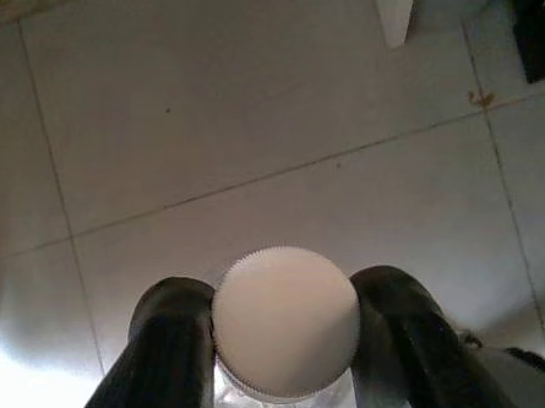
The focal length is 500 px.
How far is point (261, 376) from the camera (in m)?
0.085
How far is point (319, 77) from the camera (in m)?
0.633
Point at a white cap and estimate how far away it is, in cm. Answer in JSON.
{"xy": [284, 303], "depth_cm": 8.8}
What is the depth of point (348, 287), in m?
0.090
